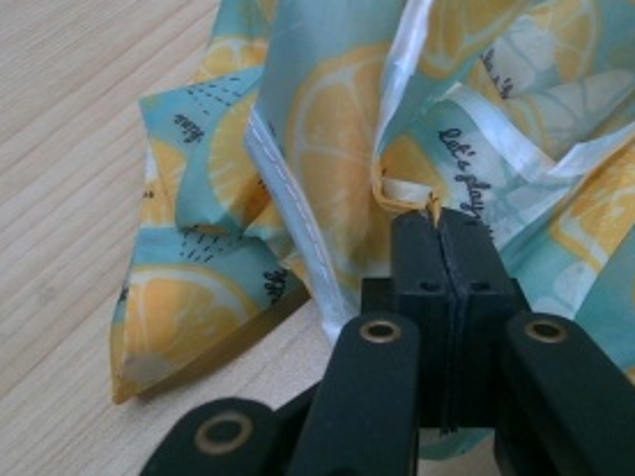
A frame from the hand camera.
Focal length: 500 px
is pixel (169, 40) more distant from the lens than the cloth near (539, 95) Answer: yes
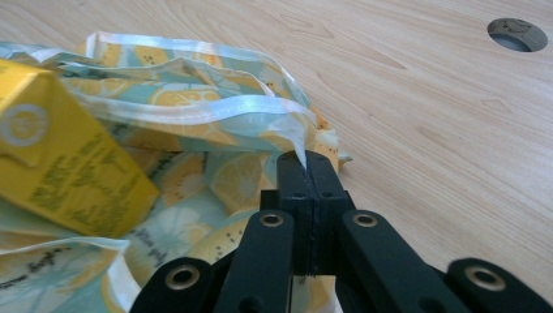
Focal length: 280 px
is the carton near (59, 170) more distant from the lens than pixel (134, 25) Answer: no
